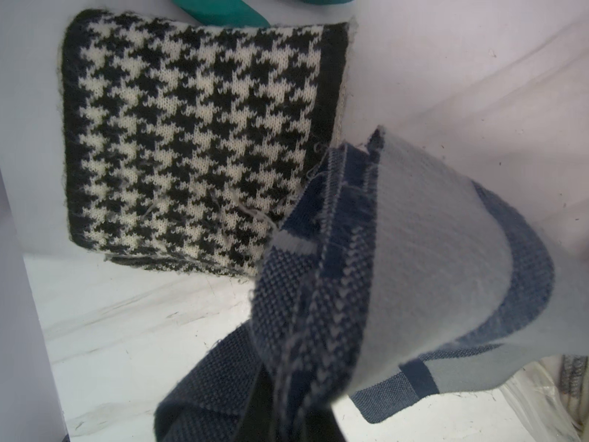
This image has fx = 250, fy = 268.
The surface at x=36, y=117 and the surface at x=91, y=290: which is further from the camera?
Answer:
The surface at x=91, y=290
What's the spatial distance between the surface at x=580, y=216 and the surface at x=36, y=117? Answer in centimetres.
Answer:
51 centimetres
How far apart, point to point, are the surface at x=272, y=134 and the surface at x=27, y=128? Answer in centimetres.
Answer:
25 centimetres
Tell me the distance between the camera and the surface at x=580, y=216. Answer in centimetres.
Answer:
22 centimetres
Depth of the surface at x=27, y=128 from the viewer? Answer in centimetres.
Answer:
23 centimetres
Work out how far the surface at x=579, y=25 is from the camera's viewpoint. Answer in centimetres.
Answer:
19 centimetres
